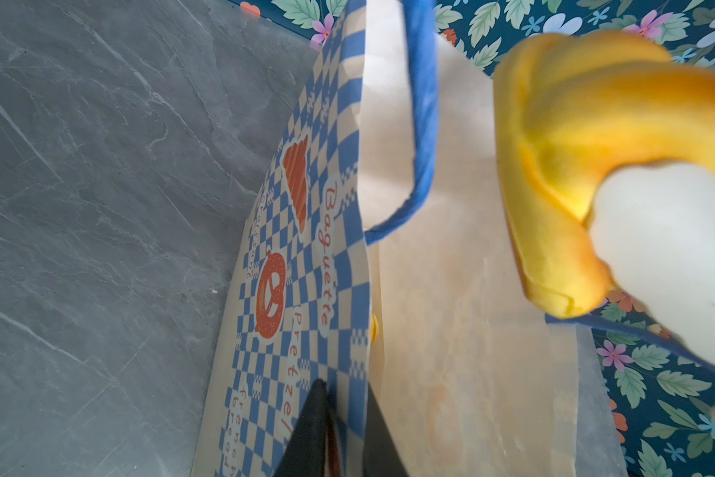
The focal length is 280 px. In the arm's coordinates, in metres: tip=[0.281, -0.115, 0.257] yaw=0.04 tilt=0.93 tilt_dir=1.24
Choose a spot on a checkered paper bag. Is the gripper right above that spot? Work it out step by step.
Checkered paper bag: pixel (337, 188)
Where the gripper would land: (242, 366)
Offset right in the image ~ -0.016 m (as if seen from straight overhead; perspective puts the point's pixel right of the landing spot)
Offset up in the image ~ 0.057 m
Image right, in the arm's axes = (cos(yaw), sin(yaw)) = (cos(0.04), sin(0.04)) = (0.999, 0.040)
Image up, in the arm's axes = (-sin(yaw), cos(yaw)) = (-0.040, 0.999)
Move = offset right * image right + offset up * image up = -0.016 * (0.999, 0.040) + 0.057 * (-0.040, 0.999) = (-0.018, 0.056) m
Goal = tip + move = (0.281, -0.115) + (-0.018, 0.056) = (0.263, -0.059) m
Length of the move = sqrt((-0.018)**2 + 0.056**2) = 0.059 m
Lined up (within 0.02 m)? 0.059 >= 0.02, so no
